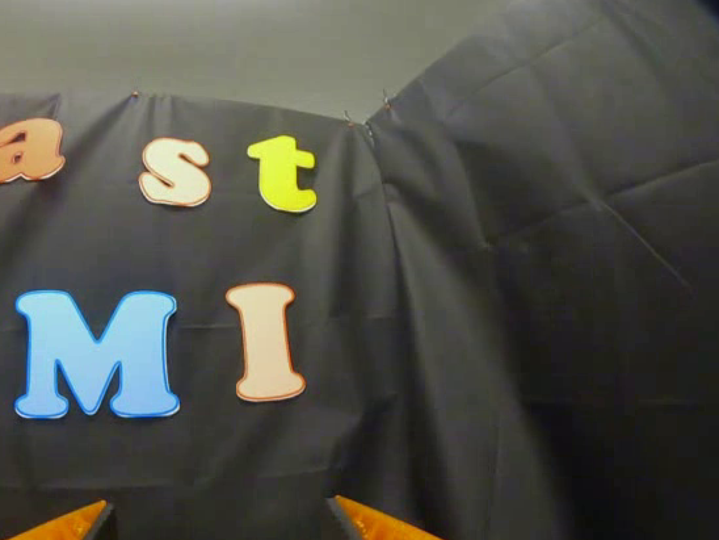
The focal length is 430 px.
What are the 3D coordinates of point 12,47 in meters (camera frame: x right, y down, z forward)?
(-1.817, -1.674, 1.536)

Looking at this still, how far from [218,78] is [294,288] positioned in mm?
1969

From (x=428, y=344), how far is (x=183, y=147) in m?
0.847

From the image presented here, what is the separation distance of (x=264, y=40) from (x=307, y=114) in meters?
1.218

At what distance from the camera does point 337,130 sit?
1373 millimetres

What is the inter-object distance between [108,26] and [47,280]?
2.049 meters

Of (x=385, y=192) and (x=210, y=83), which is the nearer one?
(x=385, y=192)

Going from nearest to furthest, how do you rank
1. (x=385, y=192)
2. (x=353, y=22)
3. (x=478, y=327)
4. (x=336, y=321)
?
(x=478, y=327) < (x=336, y=321) < (x=385, y=192) < (x=353, y=22)

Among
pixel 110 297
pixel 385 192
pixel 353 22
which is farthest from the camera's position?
pixel 353 22

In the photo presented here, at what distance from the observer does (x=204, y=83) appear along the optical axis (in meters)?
2.246

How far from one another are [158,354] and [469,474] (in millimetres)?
710

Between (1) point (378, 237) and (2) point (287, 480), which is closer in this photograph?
(2) point (287, 480)

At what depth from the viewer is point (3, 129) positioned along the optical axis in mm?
746

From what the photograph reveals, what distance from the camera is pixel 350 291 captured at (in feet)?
3.531

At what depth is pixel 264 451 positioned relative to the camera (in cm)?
80.4

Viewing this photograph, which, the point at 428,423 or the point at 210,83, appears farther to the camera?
the point at 210,83

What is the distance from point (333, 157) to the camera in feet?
4.218

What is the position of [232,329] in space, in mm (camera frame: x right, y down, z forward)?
(-278, 147, 889)

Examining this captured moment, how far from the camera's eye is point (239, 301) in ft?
3.027

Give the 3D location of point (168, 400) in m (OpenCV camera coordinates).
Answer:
(-0.380, 0.301, 0.754)

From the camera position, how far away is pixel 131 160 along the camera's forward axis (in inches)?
36.93

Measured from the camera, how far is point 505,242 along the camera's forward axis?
892mm

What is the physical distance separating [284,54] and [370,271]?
73.36 inches
